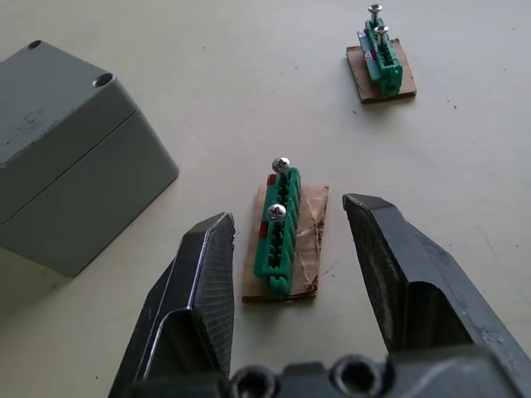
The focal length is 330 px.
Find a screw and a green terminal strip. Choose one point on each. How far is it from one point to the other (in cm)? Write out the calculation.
Screw: at (275, 211), depth ≈ 11.5 cm
Green terminal strip: at (275, 253), depth ≈ 11.2 cm
Gap in the image plane ≈ 1.4 cm
Depth gap = 11.5 - 11.2 = 0.3 cm
Total distance = √(gap in the image plane² + depth gap²) = √(1.4² + 0.3²) = 1.4 cm
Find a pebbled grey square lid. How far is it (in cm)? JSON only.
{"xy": [61, 104], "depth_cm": 11.1}
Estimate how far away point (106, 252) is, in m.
0.145
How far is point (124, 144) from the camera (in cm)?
12.7
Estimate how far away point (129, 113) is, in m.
0.122
